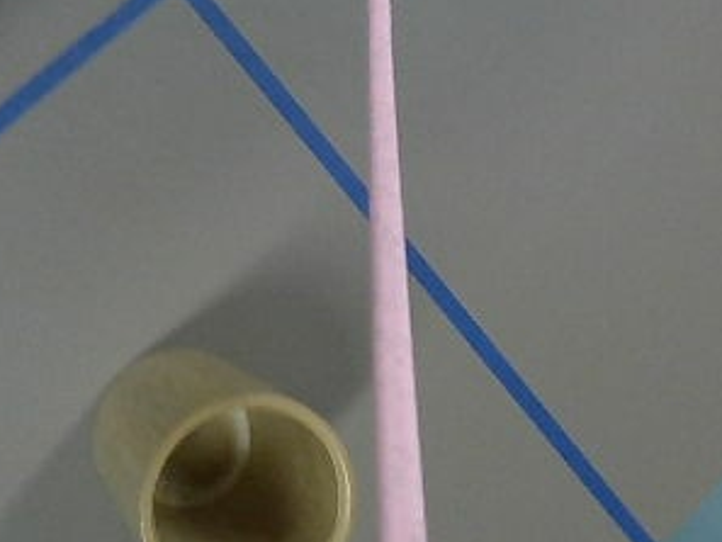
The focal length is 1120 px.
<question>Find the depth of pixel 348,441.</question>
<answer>22.5 in</answer>
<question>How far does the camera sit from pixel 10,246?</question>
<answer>19.9 in</answer>
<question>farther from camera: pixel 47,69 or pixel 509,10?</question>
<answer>Pixel 509,10</answer>
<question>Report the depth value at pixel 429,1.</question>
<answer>22.3 in</answer>
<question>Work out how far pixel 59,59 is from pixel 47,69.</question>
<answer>0.3 in</answer>
